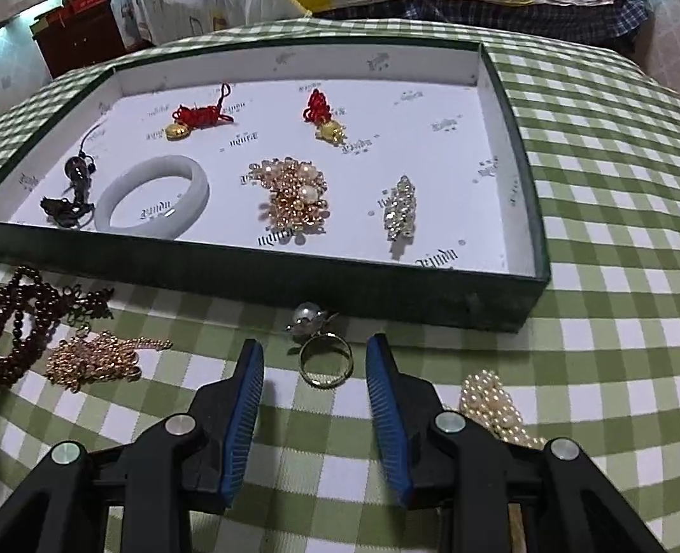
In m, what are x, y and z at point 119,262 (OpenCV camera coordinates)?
(-0.096, -0.005, 0.151)

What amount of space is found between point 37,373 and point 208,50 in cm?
26.9

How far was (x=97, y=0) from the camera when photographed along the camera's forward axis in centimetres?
133.7

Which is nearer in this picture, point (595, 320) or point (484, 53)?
point (595, 320)

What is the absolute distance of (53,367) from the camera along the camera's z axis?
0.439ft

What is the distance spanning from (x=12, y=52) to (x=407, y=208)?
2.651m

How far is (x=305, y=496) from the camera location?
11.0cm

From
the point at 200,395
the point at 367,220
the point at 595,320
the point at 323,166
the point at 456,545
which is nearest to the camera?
the point at 456,545

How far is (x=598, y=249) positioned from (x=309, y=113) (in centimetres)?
18.8

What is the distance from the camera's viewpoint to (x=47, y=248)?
0.519 ft

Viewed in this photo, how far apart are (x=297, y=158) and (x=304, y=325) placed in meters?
0.114

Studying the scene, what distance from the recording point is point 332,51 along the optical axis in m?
0.257

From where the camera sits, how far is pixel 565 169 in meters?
0.196

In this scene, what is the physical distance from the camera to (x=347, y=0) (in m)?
0.459

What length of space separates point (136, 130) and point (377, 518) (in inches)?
11.61

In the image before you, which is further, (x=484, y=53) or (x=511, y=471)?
(x=484, y=53)

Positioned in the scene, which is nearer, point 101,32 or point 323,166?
point 323,166

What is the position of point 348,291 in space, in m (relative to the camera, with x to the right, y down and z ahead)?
(0.003, 0.005, 0.134)

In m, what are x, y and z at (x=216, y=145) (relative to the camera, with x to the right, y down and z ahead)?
(-0.077, -0.082, 0.228)

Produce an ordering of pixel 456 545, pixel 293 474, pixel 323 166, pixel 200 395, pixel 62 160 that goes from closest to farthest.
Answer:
pixel 456 545 → pixel 200 395 → pixel 293 474 → pixel 323 166 → pixel 62 160

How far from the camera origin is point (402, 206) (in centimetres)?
17.1

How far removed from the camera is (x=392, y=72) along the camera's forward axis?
260 millimetres
